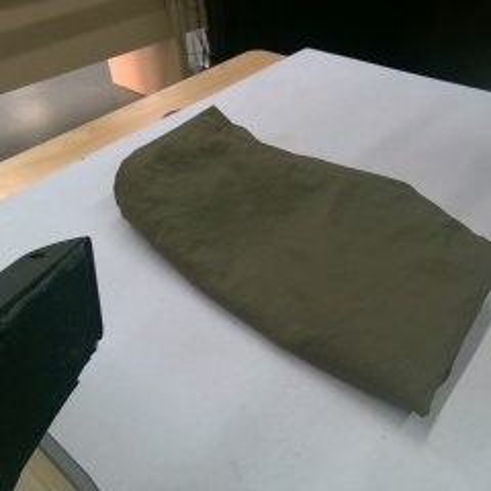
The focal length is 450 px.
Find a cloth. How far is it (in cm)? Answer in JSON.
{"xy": [307, 240], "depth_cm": 31.0}
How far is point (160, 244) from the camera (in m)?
0.318
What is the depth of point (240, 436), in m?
0.235
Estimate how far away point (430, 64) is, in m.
0.955
